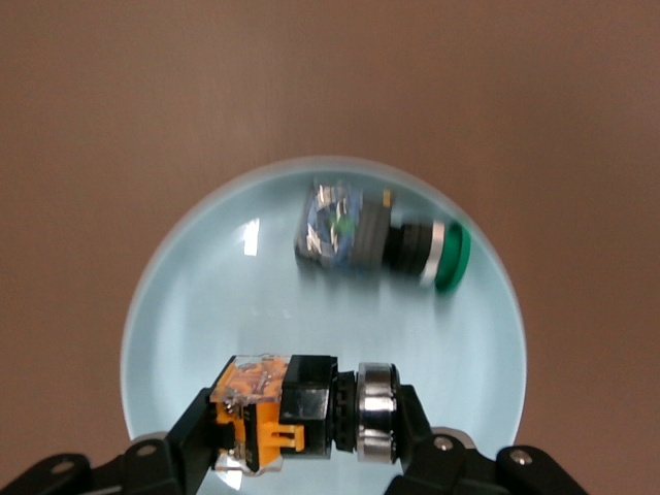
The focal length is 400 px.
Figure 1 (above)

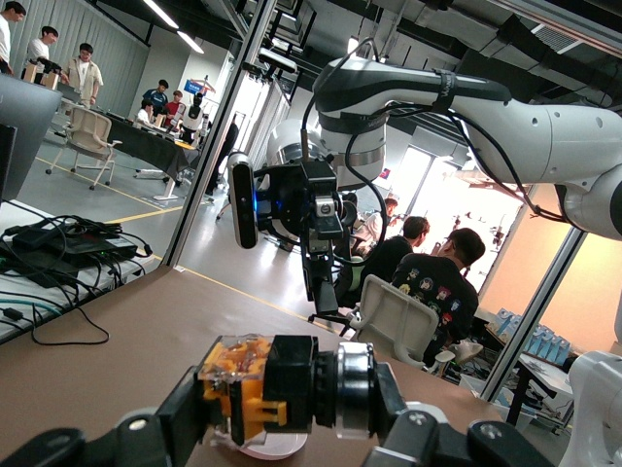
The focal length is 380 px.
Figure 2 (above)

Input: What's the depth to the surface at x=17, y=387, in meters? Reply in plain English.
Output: The distance between the lens and the surface at x=17, y=387 is 0.579 metres.
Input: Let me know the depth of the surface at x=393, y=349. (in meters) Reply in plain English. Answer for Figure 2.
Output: The surface at x=393, y=349 has a depth from the camera of 1.891 metres.
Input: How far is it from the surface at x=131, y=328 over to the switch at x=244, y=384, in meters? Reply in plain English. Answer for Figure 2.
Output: A straight line from the surface at x=131, y=328 to the switch at x=244, y=384 would be 0.829 metres long.
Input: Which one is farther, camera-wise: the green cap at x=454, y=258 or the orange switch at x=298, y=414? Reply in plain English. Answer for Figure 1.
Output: Of the green cap at x=454, y=258 and the orange switch at x=298, y=414, the more remote from the camera is the green cap.
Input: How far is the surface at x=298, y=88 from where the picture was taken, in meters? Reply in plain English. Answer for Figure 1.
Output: The depth of the surface at x=298, y=88 is 0.219 metres.
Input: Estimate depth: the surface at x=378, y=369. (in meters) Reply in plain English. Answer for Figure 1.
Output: The camera sees the surface at x=378, y=369 at a depth of 0.145 metres.
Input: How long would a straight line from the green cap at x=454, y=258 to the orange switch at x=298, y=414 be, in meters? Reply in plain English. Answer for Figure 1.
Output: The actual distance between the green cap at x=454, y=258 and the orange switch at x=298, y=414 is close to 0.101 metres.
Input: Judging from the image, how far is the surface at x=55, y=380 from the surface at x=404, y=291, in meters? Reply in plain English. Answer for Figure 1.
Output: From the surface at x=55, y=380 to the surface at x=404, y=291 it is 0.170 metres.
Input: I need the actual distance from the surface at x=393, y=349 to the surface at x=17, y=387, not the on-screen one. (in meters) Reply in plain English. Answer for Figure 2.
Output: Taking depth into account, the surface at x=393, y=349 and the surface at x=17, y=387 are 1.600 metres apart.
